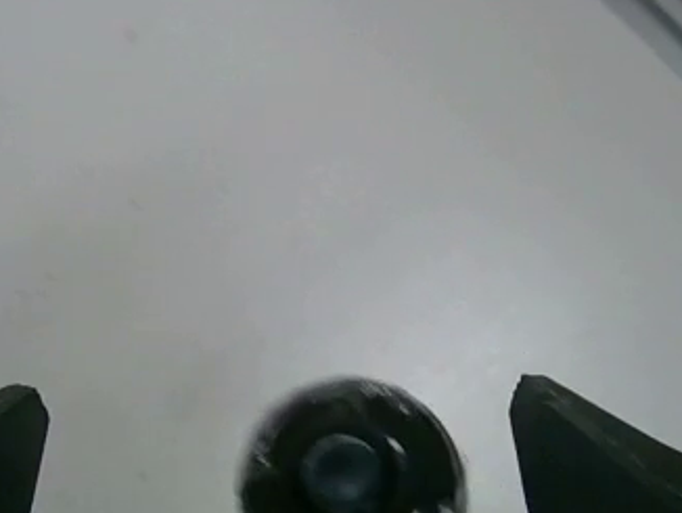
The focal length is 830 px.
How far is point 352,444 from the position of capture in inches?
7.49

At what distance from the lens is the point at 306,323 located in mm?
333

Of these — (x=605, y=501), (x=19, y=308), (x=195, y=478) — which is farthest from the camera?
(x=19, y=308)

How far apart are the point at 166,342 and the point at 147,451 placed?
0.045 meters

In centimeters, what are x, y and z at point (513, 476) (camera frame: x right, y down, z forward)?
(6.4, 8.2, 30.8)

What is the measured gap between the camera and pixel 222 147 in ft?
1.200

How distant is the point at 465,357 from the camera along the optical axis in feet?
1.070

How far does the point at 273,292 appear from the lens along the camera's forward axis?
0.339 metres

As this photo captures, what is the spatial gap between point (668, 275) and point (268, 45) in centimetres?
20.2

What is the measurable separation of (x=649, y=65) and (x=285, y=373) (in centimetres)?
21.0

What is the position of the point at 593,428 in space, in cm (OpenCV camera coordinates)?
(3.5, 2.4, 11.4)

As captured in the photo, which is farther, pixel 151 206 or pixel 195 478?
pixel 151 206

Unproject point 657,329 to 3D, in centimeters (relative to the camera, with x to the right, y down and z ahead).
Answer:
(12.4, 2.9, 32.7)

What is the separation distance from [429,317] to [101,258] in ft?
0.461

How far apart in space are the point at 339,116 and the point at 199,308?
0.349 ft

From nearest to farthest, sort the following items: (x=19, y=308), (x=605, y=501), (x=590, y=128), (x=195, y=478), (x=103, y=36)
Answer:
(x=605, y=501) < (x=195, y=478) < (x=19, y=308) < (x=590, y=128) < (x=103, y=36)

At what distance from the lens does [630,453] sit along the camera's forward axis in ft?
0.341

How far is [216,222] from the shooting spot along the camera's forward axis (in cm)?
35.2

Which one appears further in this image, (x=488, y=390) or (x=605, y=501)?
(x=488, y=390)

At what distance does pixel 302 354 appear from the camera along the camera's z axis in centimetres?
32.9

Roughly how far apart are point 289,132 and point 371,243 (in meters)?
0.065

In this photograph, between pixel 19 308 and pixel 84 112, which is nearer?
pixel 19 308

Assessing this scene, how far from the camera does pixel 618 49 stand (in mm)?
376
